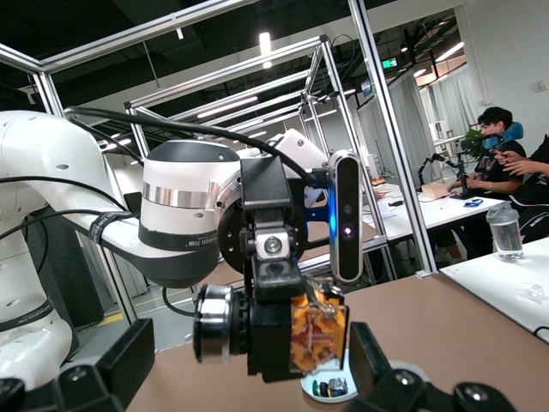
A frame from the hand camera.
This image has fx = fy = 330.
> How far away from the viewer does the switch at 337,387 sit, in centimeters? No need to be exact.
77
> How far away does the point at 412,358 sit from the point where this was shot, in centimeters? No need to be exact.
82
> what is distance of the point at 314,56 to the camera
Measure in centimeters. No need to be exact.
199
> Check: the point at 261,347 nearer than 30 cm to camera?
yes
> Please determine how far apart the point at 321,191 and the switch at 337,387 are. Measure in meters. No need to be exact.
0.66
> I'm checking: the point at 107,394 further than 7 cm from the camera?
yes
